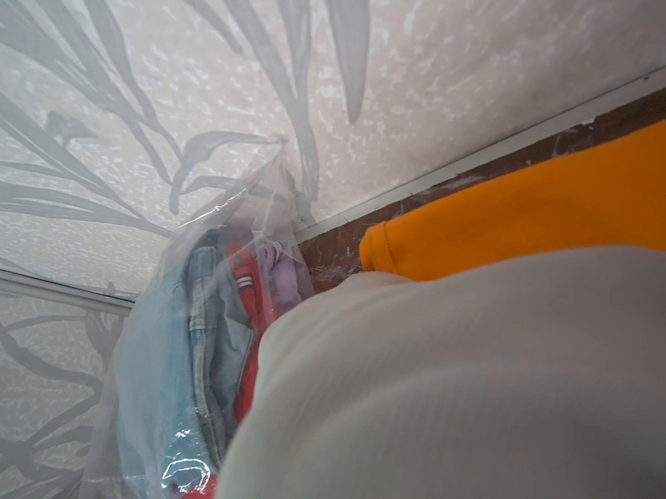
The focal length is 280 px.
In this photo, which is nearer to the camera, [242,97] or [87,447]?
[242,97]

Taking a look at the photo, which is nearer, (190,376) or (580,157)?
(580,157)

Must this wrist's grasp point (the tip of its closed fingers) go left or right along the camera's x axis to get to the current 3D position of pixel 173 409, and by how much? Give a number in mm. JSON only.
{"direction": "left", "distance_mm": 138}

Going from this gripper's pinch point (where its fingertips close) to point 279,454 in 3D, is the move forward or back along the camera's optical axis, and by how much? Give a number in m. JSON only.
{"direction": "back", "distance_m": 0.025}

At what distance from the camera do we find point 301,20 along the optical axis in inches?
8.00

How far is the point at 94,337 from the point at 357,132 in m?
0.750

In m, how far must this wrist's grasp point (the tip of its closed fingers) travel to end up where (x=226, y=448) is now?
0.206

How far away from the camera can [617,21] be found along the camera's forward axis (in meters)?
0.221

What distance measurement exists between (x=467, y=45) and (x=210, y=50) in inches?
7.84

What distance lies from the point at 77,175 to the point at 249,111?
242mm

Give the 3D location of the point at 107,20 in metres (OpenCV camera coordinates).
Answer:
(-0.165, -0.156, 0.189)

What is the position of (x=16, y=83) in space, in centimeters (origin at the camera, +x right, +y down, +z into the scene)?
(-27.7, -13.6, 21.9)

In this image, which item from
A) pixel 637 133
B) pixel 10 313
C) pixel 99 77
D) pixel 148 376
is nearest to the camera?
pixel 637 133

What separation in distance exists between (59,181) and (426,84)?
0.432 metres

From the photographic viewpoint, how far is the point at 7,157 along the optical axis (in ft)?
0.923

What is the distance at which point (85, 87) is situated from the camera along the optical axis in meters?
0.228

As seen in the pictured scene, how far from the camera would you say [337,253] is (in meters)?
0.347

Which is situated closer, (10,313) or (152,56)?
(152,56)

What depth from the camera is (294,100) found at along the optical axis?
0.834ft

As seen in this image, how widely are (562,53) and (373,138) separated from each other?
151mm

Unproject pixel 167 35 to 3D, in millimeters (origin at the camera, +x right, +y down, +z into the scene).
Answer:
(-126, -152, 202)

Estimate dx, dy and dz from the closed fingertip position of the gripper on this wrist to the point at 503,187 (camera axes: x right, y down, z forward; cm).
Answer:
(13.1, -9.3, 12.3)

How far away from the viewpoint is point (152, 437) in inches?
10.35

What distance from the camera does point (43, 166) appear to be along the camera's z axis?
296 mm

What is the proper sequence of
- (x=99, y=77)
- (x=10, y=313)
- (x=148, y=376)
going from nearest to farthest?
(x=99, y=77) < (x=148, y=376) < (x=10, y=313)

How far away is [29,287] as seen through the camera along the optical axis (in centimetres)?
53.2

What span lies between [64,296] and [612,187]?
878 mm
